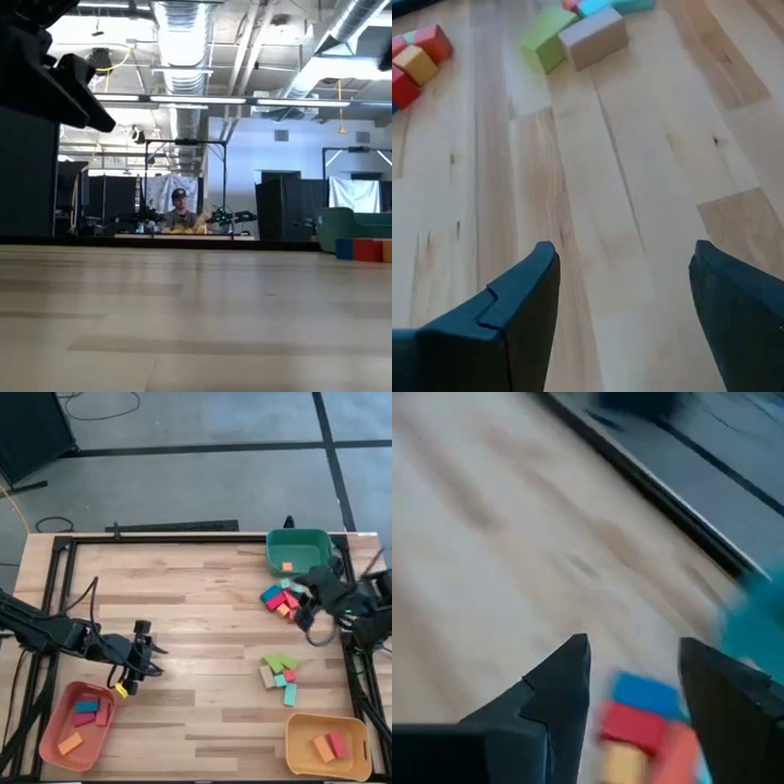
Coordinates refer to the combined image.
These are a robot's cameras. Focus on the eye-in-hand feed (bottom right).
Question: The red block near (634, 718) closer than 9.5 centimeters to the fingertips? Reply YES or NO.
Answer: NO.

